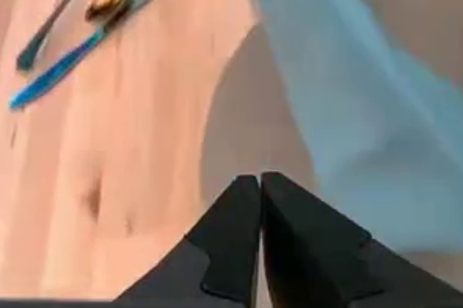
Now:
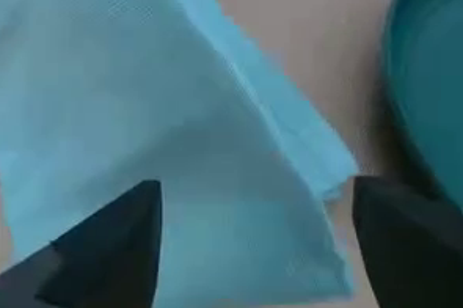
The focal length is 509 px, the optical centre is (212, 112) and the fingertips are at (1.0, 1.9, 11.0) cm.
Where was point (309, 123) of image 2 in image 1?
[461, 112]
